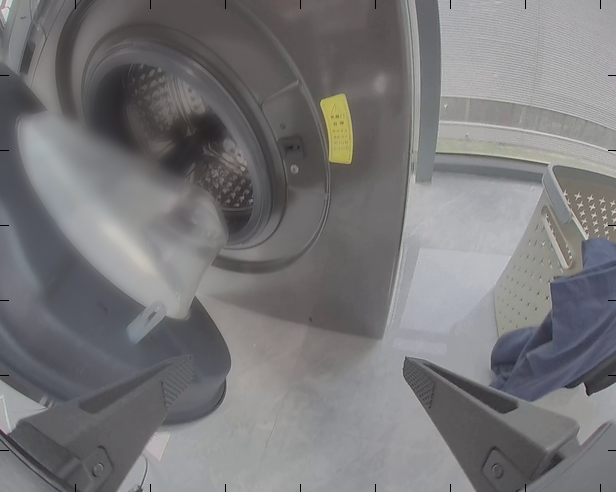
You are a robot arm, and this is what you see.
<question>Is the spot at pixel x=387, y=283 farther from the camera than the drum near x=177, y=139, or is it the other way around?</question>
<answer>drum near x=177, y=139</answer>
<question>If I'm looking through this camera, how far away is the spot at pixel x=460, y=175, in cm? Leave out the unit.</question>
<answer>82.1</answer>
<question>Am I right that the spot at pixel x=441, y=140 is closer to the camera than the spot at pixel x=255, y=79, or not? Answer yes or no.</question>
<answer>no</answer>
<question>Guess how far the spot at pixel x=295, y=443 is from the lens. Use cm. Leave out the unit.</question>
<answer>38.6</answer>
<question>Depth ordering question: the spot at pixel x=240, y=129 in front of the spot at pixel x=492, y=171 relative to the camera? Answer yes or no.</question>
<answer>yes</answer>
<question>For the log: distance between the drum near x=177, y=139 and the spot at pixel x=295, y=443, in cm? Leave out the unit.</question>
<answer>79.3</answer>
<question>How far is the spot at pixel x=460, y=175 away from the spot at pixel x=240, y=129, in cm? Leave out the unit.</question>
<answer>95.5</answer>
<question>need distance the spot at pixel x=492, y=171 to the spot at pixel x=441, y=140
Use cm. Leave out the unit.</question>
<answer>24.6</answer>
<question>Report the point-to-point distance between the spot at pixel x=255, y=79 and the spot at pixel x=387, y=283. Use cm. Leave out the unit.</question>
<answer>28.1</answer>
